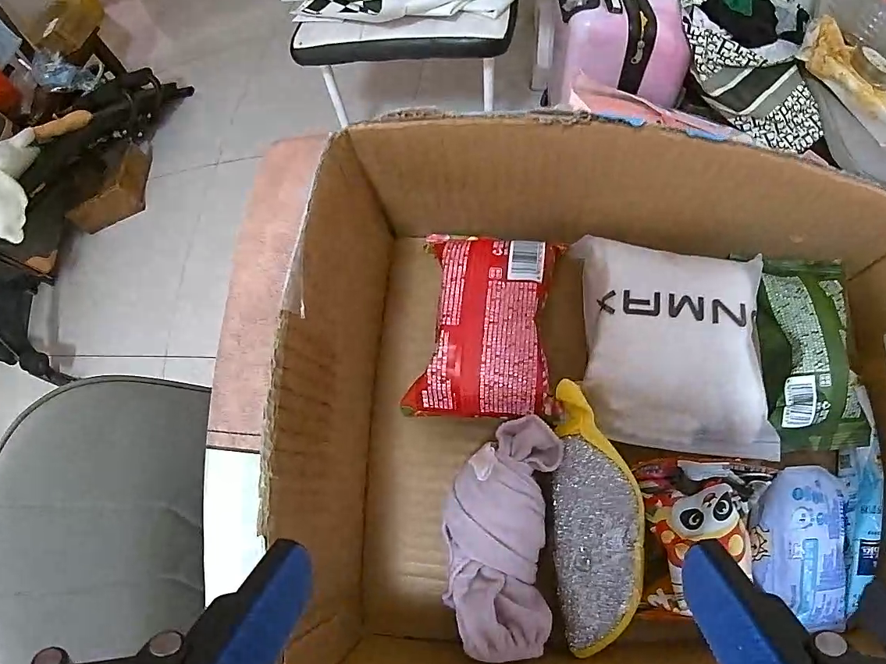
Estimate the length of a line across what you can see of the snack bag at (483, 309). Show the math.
Real size ≈ 9.7 cm
Endpoints: (472, 416), (491, 237)
Size in pixels = √((491 − 472)² + (416 − 237)²) = 180 px
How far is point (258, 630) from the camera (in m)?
0.082
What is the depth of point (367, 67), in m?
1.169
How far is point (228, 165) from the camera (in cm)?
113.2
